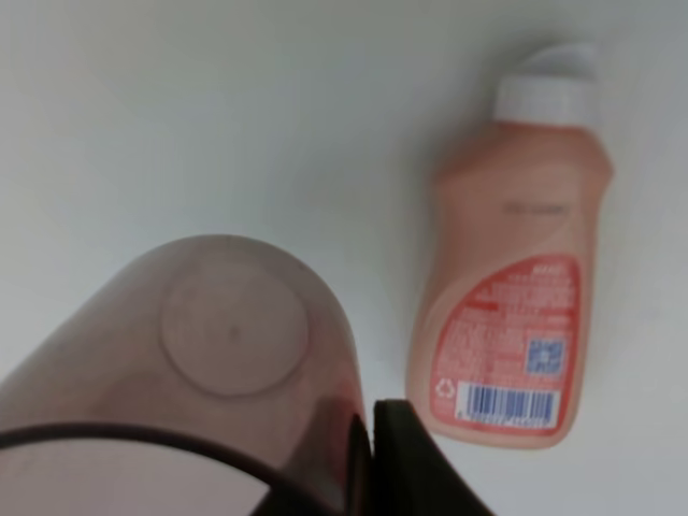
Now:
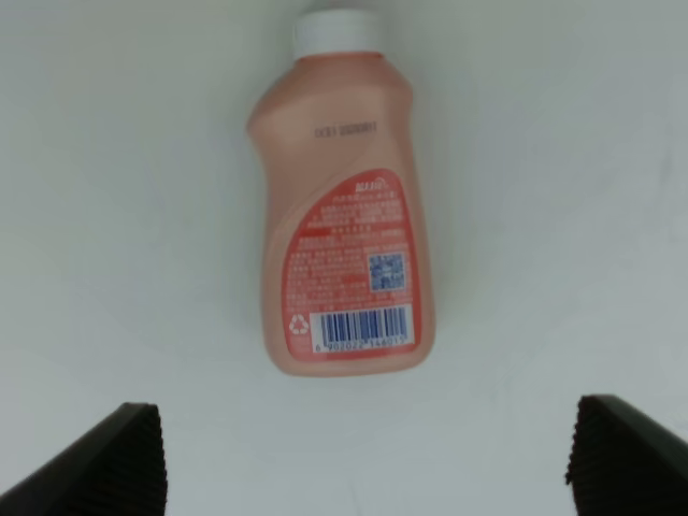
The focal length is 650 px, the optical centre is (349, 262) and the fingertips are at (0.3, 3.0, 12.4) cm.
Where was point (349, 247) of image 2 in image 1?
[512, 326]
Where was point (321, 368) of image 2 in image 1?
[459, 432]
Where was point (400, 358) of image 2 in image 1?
[537, 439]
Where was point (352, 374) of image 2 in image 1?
[487, 444]
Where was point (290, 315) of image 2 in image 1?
[439, 378]
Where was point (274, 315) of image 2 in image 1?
[422, 373]
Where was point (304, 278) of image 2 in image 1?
[461, 347]
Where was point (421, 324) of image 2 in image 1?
[566, 411]
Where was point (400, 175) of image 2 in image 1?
[580, 262]
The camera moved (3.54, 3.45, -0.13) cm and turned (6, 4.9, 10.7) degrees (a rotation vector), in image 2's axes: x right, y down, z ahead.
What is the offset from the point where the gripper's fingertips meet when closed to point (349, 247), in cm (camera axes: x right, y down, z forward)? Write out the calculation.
Same point in image 1: (512, 326)
Lens distortion: small
Corrected for the turn = (512, 326) rotated by (-6, -4.9, -10.7) degrees = (471, 367)
Shift in x = 471 - 349 = 122 px
Pixels from centre = 471 - 349 = 122 px
Depth = (focal length * move right - pixels from centre * move ahead) / shift = (650 * 3.54 - 122 * (-0.13)) / 122 = (2301 - (-15.86)) / 122 = 2316.86 / 122 = 19.0 cm
Right of the camera = (x - centre x) * depth / focal length = (349 - 349) * 19.0 / 650 = 0.0 cm
Down from the camera = (y - centre y) * depth / focal length = (247 - 262) * 19.0 / 650 = -0.4 cm
Offset = (right, down, depth) - fingertips = (0.0, -0.4, 19.0) - (0.3, 3.0, 12.4) = (-0.3, -3.4, 6.6) cm
Between the fingers? no
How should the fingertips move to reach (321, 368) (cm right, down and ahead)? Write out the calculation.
Same point in image 1: (459, 432)
Lens distortion: small
Corrected for the turn = (459, 432) rotated by (-6, -4.9, -10.7) degrees = (442, 485)
Shift in x = 442 - 321 = 121 px
Pixels from centre = 442 - 349 = 93 px
Depth = (focal length * move right - pixels from centre * move ahead) / shift = (650 * 3.54 - 93 * (-0.13)) / 121 = (2301 - (-12.09)) / 121 = 2313.09 / 121 = 19.1 cm
Right of the camera = (x - centre x) * depth / focal length = (321 - 349) * 19.1 / 650 = -0.8 cm
Down from the camera = (y - centre y) * depth / focal length = (368 - 262) * 19.1 / 650 = 3.1 cm
Offset = (right, down, depth) - fingertips = (-0.8, 3.1, 19.1) - (0.3, 3.0, 12.4) = (-1.1, 0.1, 6.7) cm
Between the fingers? no
